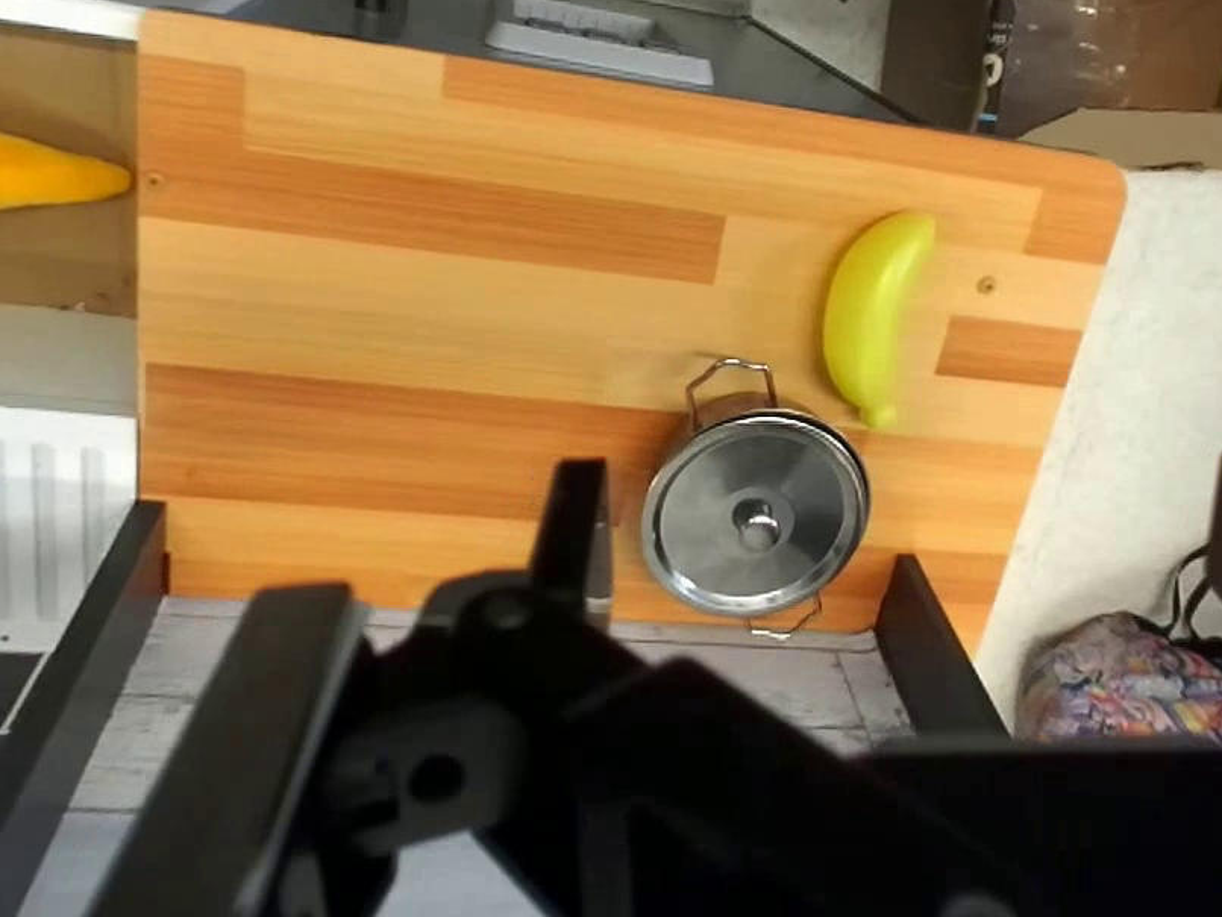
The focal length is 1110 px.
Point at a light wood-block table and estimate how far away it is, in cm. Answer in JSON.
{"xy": [425, 326], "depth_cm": 45.9}
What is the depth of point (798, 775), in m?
0.083
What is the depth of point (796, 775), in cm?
8.3
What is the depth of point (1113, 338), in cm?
118.0
